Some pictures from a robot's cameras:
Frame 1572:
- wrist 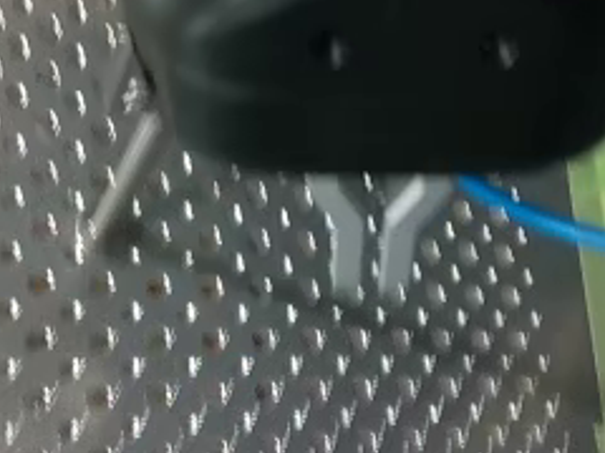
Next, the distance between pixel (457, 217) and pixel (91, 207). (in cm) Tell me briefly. About 16.1 centimeters, straight-line.
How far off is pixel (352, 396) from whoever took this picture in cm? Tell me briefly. About 29.7 centimeters.
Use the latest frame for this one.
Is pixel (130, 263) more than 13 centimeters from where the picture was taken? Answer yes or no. yes
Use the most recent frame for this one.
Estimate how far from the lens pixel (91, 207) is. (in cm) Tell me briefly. Roughly 28.0 centimeters from the viewpoint.
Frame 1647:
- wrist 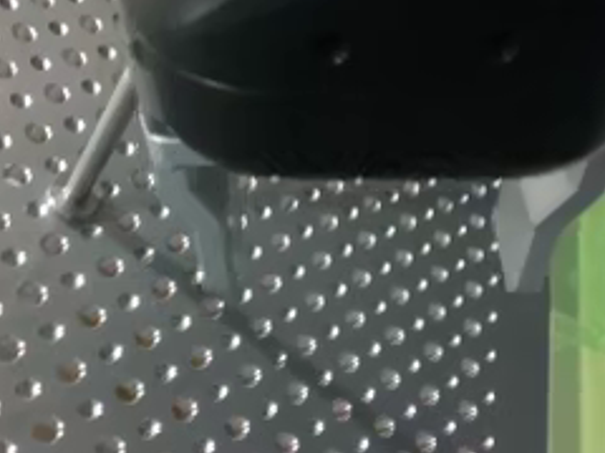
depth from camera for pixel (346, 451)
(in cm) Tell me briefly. Looks like 28.5 centimeters.
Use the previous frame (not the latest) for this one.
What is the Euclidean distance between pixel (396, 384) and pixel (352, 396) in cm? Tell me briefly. approx 2.1 centimeters
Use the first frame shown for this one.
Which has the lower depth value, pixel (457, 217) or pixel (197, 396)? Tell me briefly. Pixel (197, 396) is nearer.
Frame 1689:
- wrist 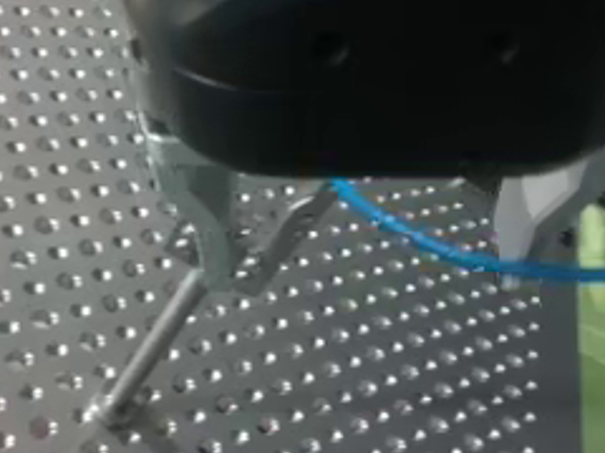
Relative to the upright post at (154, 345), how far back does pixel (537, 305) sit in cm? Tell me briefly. Looks like 18.7 centimeters.
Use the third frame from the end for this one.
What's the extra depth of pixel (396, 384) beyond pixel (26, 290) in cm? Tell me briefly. Approximately 4.5 centimeters.
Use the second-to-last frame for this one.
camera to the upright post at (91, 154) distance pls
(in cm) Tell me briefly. Close to 25.0 centimeters.
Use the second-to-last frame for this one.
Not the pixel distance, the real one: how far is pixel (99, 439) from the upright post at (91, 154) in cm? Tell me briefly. Straight line: 9.1 centimeters.
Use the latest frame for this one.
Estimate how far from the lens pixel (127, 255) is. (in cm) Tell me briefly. The camera is 33.8 centimeters from pixel (127, 255).
